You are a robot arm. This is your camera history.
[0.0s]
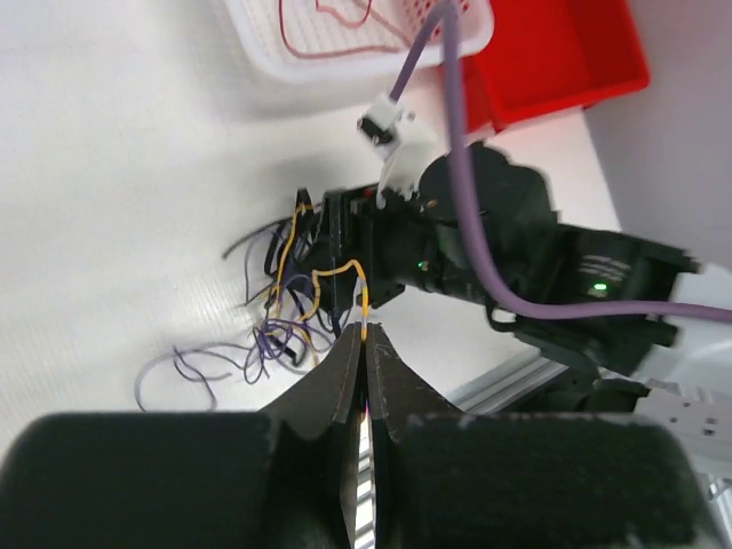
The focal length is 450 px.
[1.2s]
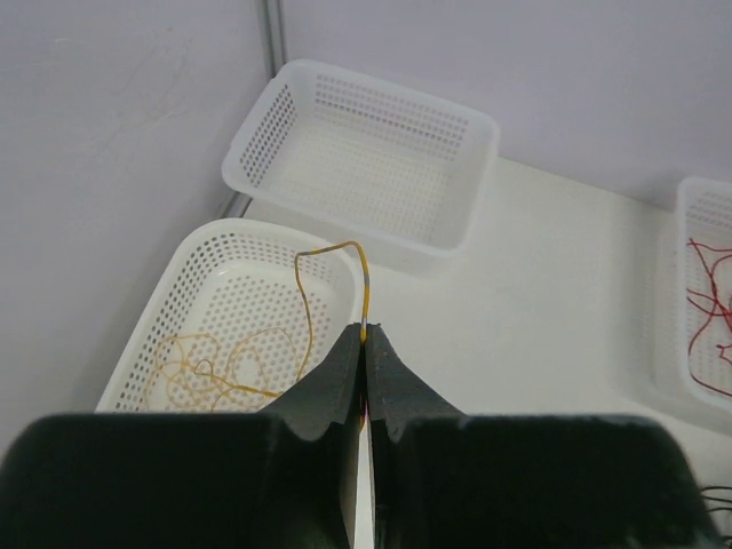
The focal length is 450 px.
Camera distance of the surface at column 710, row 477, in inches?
Approximately 22.3 inches.

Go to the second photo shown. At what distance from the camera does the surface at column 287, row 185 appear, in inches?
Approximately 28.2 inches.

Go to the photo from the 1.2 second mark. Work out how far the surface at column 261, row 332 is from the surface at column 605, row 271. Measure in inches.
Approximately 21.0 inches.

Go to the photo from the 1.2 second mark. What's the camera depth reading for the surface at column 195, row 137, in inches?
Approximately 23.9 inches.

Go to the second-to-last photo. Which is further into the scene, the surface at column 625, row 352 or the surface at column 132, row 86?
The surface at column 132, row 86.

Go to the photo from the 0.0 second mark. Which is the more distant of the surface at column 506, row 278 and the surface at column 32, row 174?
The surface at column 32, row 174.

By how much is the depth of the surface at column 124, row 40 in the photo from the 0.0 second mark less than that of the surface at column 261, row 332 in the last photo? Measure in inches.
7.6 inches.

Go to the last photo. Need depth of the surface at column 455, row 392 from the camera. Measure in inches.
Approximately 23.4 inches.

